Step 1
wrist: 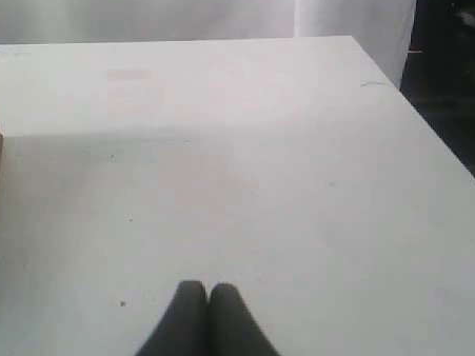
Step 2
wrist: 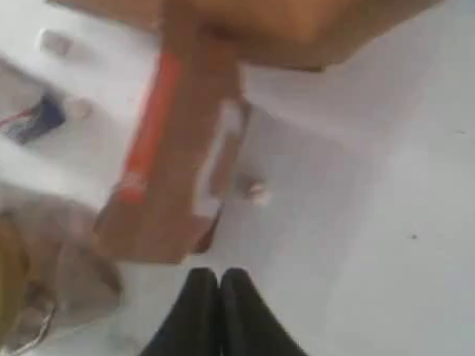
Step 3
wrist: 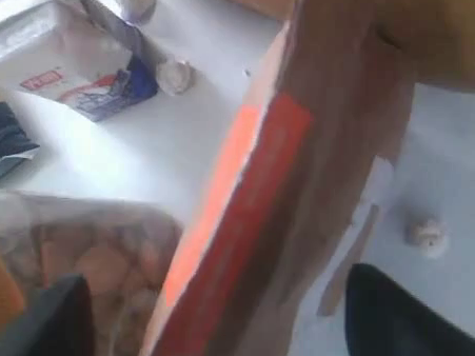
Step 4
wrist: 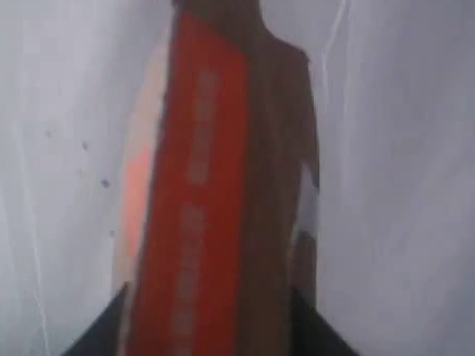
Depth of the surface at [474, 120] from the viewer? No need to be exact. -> about 56 cm
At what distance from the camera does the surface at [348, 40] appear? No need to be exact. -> about 56 cm
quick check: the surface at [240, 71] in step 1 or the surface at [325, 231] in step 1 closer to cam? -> the surface at [325, 231] in step 1
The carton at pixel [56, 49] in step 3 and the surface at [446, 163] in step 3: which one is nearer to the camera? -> the carton at pixel [56, 49] in step 3
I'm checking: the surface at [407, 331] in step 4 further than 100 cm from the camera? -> no
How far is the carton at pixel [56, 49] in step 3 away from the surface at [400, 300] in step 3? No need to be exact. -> about 15 cm
